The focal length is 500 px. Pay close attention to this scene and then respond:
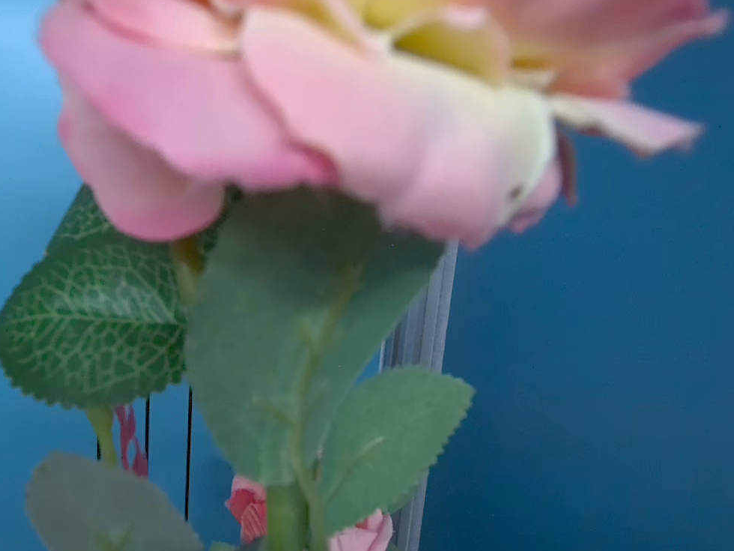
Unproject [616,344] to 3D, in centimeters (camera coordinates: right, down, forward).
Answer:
(14.9, 4.1, 33.4)

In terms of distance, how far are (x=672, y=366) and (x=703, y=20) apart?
0.961 ft

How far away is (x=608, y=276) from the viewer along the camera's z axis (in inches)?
13.46

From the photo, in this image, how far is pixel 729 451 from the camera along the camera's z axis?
0.28m

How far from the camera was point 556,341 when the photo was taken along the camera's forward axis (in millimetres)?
370

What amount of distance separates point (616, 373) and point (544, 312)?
0.06 meters

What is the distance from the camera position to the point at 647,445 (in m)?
0.32

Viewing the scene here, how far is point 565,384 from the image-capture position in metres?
0.36

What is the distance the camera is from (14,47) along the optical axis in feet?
1.03

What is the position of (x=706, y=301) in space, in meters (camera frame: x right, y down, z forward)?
(0.173, 0.015, 0.295)

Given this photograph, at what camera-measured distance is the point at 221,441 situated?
72 millimetres

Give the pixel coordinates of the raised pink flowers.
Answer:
(362, 77)

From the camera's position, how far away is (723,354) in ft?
0.94
